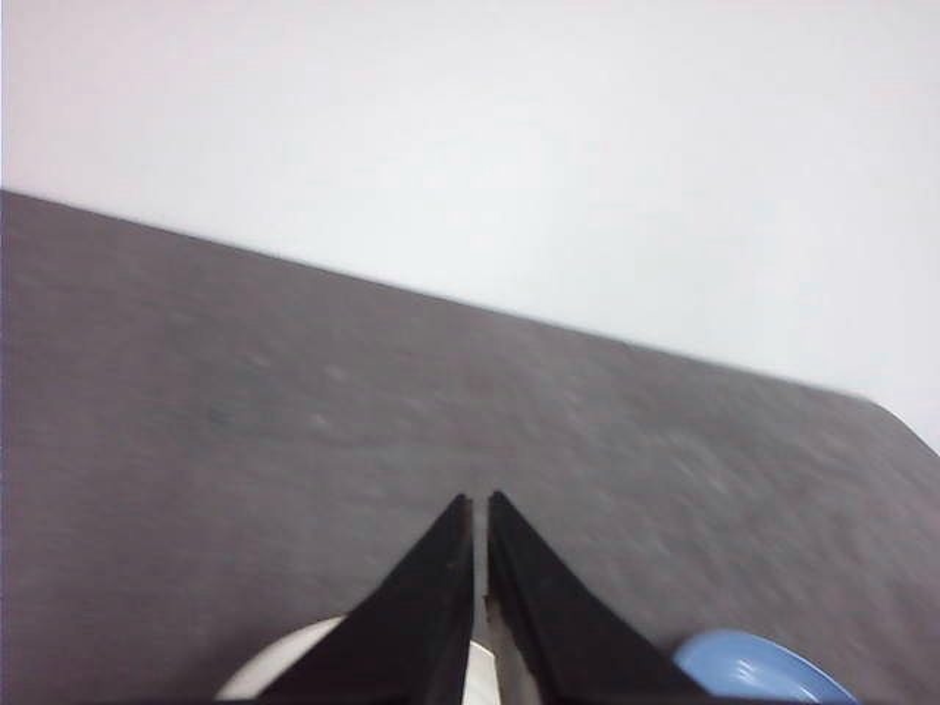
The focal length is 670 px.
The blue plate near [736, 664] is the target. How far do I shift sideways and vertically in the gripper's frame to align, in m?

0.180 metres to the right / 0.303 metres down

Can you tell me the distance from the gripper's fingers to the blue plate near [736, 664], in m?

0.440 metres

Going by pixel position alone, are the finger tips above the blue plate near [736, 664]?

yes

